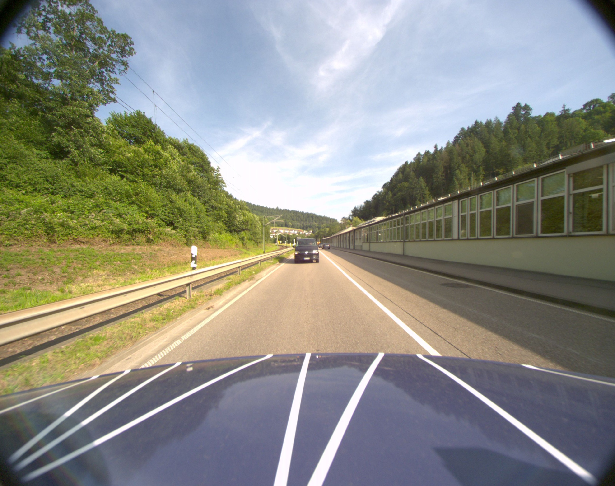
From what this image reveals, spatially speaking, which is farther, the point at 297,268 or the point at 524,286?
the point at 297,268

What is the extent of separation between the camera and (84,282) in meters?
10.2

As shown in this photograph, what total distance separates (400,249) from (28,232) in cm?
2596

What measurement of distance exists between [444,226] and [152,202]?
2522cm

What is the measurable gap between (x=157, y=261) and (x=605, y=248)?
22548 millimetres

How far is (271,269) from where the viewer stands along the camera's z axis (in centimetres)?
1375

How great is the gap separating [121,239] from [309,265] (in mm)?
14689

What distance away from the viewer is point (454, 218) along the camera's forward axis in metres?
13.4

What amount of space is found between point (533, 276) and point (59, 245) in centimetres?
2337

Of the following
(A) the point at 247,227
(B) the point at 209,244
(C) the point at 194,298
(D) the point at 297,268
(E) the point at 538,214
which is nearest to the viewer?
(C) the point at 194,298

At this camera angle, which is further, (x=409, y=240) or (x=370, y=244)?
(x=370, y=244)

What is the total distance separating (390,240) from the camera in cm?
2439

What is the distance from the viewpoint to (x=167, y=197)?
24.7m

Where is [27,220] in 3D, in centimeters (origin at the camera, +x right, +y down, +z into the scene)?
(-1460, -128, 1122)

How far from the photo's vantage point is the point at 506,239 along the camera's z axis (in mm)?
9806

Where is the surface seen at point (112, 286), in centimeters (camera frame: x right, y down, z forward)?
(-968, 202, 1065)

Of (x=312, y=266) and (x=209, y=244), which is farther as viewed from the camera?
(x=209, y=244)

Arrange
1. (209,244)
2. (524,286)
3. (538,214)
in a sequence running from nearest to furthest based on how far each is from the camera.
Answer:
(524,286)
(538,214)
(209,244)

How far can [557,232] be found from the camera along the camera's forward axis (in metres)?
8.88

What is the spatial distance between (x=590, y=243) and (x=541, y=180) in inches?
110

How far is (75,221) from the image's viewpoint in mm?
14259

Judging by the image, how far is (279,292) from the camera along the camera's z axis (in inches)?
295

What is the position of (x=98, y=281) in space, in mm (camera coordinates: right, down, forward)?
(-10459, 1783, 10722)
